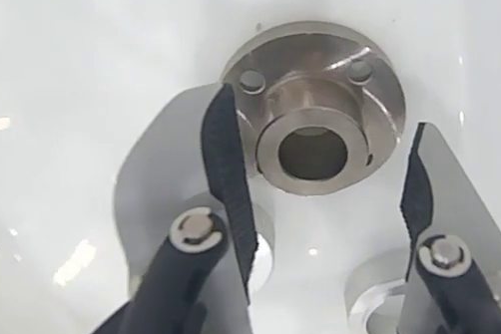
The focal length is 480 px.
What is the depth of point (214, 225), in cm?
9.1
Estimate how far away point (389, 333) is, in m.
0.203
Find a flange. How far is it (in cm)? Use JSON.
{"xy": [380, 93], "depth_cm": 13.3}
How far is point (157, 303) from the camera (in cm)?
7.9
